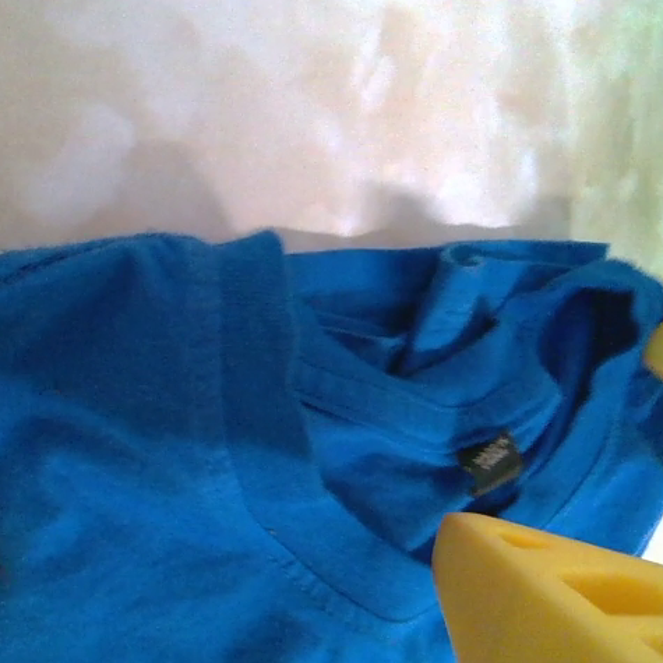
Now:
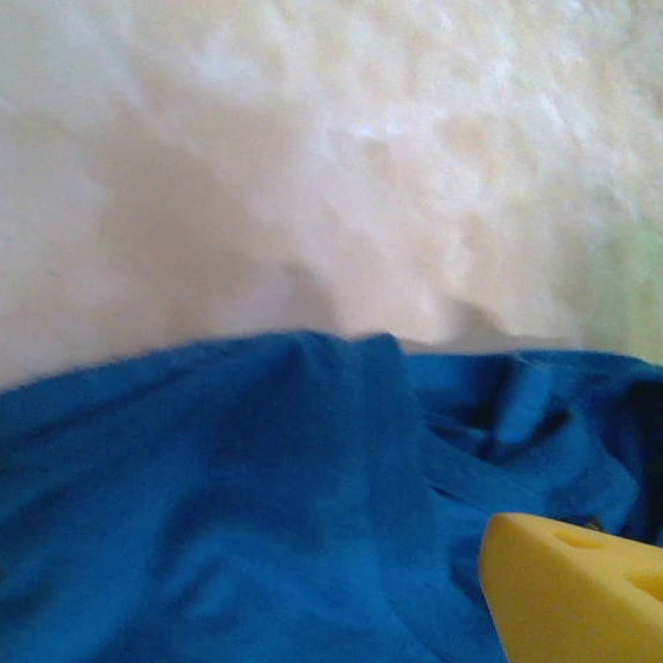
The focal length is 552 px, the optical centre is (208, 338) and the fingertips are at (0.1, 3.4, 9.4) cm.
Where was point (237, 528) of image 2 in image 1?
[74, 464]
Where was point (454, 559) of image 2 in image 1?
[338, 481]
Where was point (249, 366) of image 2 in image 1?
[62, 287]
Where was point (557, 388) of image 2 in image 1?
[489, 291]
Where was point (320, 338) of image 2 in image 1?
[170, 244]
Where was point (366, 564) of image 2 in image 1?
[229, 497]
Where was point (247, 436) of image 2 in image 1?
[73, 368]
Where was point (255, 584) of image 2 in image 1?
[101, 517]
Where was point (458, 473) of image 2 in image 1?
[352, 393]
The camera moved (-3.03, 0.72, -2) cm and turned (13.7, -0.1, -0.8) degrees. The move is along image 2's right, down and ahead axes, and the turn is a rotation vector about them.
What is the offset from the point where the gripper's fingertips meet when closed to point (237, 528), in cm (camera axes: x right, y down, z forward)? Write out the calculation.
Match in image 1: (74, 464)
Lens distortion: small
With the camera's turn undone = (74, 464) rotated by (-13.7, 0.1, 0.8) degrees = (60, 612)
Disparity in x = 60 - 237 = -177 px
Pixels from centre = 60 - 208 = -148 px
Depth = (focal length * move right - pixels from centre * move ahead) / disparity = (552 * (-3.03) - (-148) * (-2)) / (-177) = (-1672.56 - 296) / (-177) = -1968.56 / (-177) = 11.1 cm
Right of the camera = (x - centre x) * depth / focal length = (237 - 208) * 11.1 / 552 = 0.6 cm
Down from the camera = (y - centre y) * depth / focal length = (528 - 338) * 11.1 / 552 = 3.8 cm
Offset = (right, down, depth) - fingertips = (0.6, 3.8, 11.1) - (0.1, 3.4, 9.4) = (0.5, 0.4, 1.7) cm
Between the fingers? maybe
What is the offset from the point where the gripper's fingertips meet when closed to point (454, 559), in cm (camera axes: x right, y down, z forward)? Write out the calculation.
Match in image 1: (338, 481)
Lens distortion: small
With the camera's turn undone = (338, 481) rotated by (-13.7, 0.1, 0.8) degrees = (349, 636)
Disparity in x = 349 - 454 = -105 px
Pixels from centre = 349 - 208 = 141 px
Depth = (focal length * move right - pixels from centre * move ahead) / disparity = (552 * (-3.03) - 141 * (-2)) / (-105) = (-1672.56 - (-282)) / (-105) = -1390.56 / (-105) = 13.2 cm
Right of the camera = (x - centre x) * depth / focal length = (454 - 208) * 13.2 / 552 = 5.9 cm
Down from the camera = (y - centre y) * depth / focal length = (559 - 338) * 13.2 / 552 = 5.3 cm
Offset = (right, down, depth) - fingertips = (5.9, 5.3, 13.2) - (0.1, 3.4, 9.4) = (5.8, 1.9, 3.8) cm
Between the fingers? no
